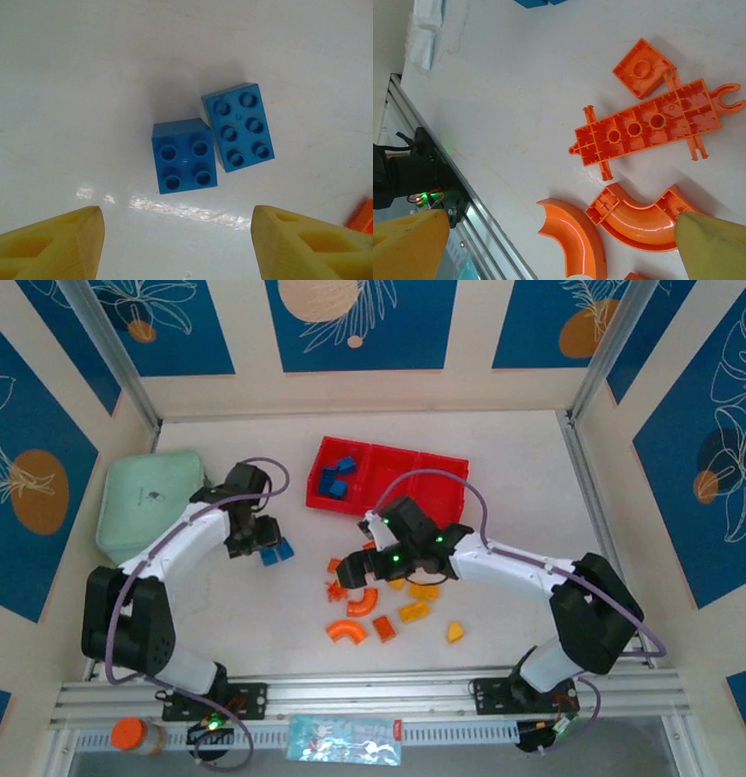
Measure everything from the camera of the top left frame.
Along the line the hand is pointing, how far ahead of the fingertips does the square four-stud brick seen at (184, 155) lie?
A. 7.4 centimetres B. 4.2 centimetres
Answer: B.
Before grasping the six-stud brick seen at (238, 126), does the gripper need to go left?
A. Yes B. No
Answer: B.
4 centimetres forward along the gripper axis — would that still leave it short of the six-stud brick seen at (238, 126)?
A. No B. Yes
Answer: B.
